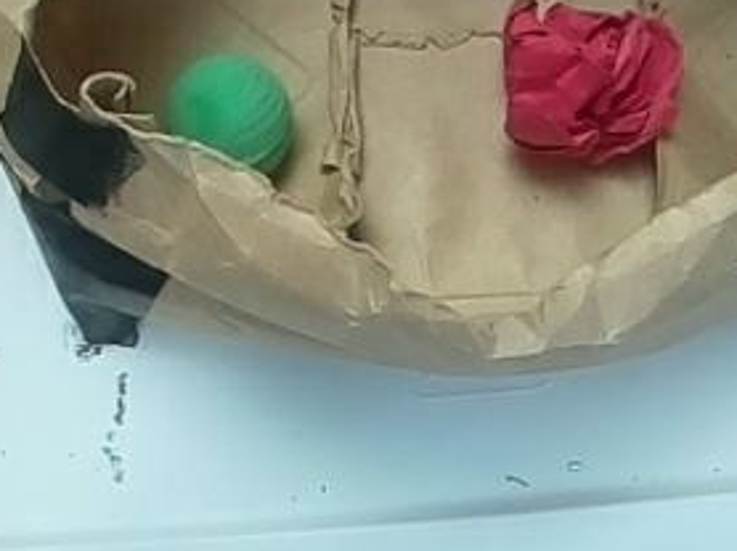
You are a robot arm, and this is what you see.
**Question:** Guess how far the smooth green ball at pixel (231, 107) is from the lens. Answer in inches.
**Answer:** Approx. 11.1 in.

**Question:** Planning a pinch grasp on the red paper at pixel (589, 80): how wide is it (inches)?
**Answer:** Approx. 2.3 in.

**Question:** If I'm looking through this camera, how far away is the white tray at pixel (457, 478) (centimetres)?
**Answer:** Approx. 28.7 cm.

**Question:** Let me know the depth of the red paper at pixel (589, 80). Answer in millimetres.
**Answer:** Approx. 265 mm.

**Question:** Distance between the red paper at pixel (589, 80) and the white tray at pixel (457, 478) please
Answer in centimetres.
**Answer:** Approx. 13.2 cm.

